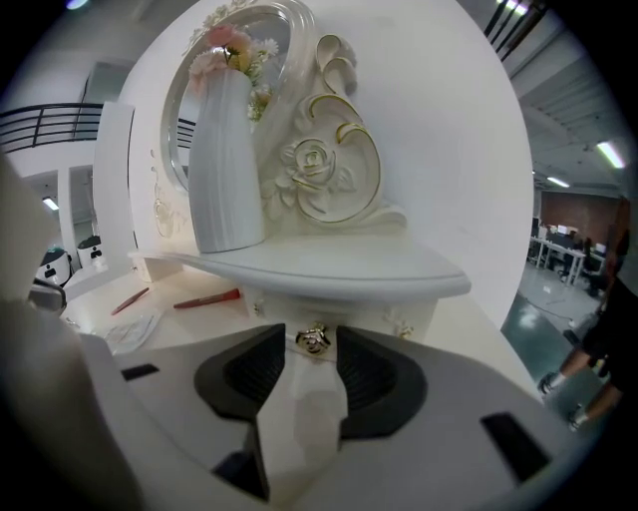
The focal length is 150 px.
**Can you see the raised shelf? Reply YES or NO.**
YES.

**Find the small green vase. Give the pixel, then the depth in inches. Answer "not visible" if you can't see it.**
not visible

